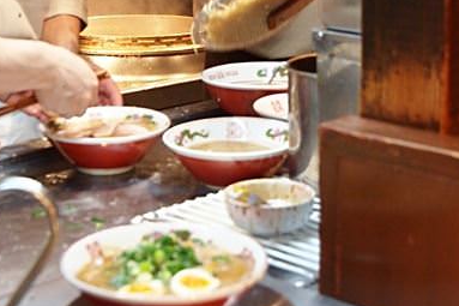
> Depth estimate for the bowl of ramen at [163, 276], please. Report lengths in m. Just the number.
1.66
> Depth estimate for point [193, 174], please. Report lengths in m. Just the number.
2.13
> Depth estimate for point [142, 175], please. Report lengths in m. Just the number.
2.20
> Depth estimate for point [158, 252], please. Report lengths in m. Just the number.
1.70
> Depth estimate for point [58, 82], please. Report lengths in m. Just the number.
2.16
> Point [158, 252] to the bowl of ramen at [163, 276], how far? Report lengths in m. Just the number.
0.05
